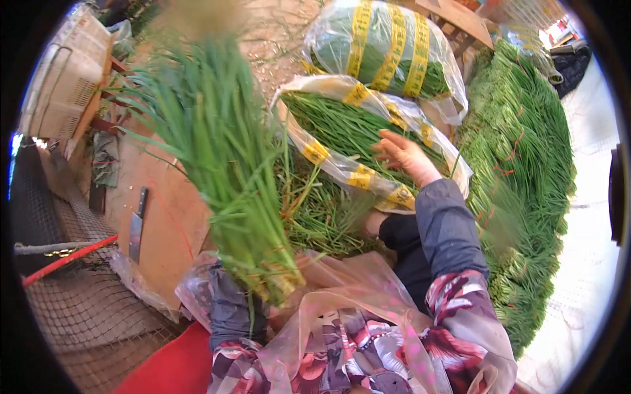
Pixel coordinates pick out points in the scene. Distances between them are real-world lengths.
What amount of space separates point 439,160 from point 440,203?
35.7cm

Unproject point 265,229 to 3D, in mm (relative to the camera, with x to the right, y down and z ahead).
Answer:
(-67, 43, 251)

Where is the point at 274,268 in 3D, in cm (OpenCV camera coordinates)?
(-6.0, 9.9, 26.1)

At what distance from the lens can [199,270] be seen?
35.7 cm

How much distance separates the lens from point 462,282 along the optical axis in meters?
0.221

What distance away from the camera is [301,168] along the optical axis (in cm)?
68.7

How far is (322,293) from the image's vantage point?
0.221m

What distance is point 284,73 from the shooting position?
746mm

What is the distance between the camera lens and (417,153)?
0.331 m

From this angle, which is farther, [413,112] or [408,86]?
[408,86]

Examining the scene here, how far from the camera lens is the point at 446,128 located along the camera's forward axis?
738 mm

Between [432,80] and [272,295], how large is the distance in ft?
2.637

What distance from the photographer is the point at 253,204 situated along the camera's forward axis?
23.9cm

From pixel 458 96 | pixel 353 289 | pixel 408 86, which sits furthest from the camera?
pixel 408 86

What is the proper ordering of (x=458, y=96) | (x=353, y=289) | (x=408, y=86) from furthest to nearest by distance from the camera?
1. (x=408, y=86)
2. (x=458, y=96)
3. (x=353, y=289)

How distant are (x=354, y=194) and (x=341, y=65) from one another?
1.454 feet

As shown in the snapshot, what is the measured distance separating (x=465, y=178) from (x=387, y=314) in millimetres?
412

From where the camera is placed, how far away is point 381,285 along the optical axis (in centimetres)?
41.6

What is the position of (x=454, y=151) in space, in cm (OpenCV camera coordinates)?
(37.3, -12.1, 45.2)

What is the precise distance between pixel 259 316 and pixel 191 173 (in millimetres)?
270

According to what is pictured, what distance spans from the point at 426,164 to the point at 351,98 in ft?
1.320
